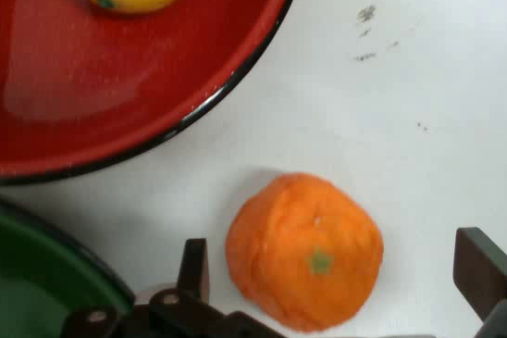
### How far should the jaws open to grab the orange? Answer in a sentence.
The estimated width of the orange is 2.5in.

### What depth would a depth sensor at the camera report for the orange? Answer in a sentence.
The camera sees the orange at a depth of 8.5in.

